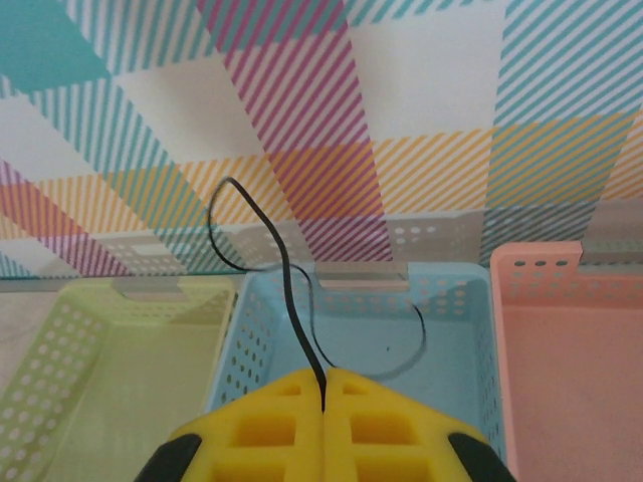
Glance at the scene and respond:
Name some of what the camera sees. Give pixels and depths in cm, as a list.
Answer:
- blue basket [447, 301]: 34.2 cm
- checked wall [432, 101]: 26.9 cm

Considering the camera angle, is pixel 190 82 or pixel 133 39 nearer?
pixel 133 39

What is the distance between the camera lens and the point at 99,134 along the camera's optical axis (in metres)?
0.333

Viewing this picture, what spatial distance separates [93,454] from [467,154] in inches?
17.33

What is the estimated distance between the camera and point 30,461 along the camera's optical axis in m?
0.372

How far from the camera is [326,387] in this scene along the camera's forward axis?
0.264 ft

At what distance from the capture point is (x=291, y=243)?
428 mm

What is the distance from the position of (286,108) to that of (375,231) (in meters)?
0.157

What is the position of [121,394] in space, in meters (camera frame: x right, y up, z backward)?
(-0.207, -0.160, -0.413)

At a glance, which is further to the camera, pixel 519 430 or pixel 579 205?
pixel 579 205

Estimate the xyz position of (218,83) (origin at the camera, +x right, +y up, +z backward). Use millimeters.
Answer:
(-70, 113, -279)

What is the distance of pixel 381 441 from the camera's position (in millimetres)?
72

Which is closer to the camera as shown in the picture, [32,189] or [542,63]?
[542,63]

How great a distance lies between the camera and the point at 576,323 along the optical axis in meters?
0.338

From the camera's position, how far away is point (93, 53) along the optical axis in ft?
0.892

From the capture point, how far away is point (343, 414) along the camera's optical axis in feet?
0.229

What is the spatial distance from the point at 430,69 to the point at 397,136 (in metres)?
0.056

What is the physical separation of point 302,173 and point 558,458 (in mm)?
295
